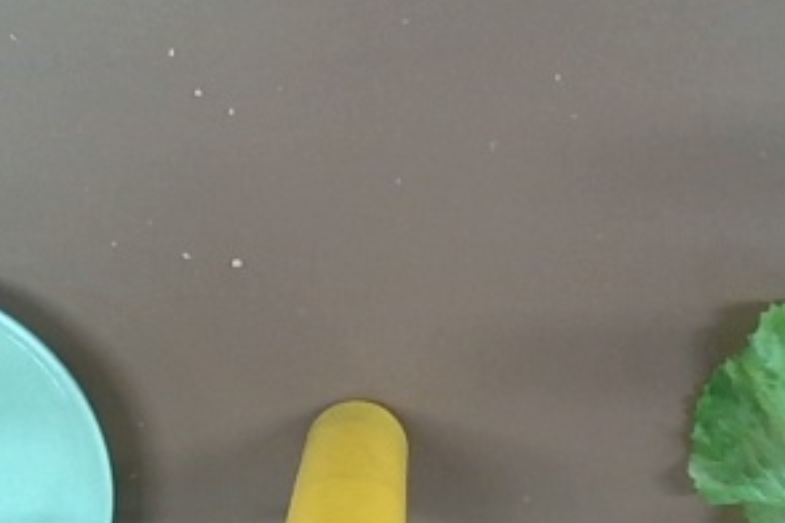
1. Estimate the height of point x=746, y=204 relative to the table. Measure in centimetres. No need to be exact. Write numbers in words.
zero centimetres
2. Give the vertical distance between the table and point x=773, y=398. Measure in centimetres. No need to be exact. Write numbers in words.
two centimetres
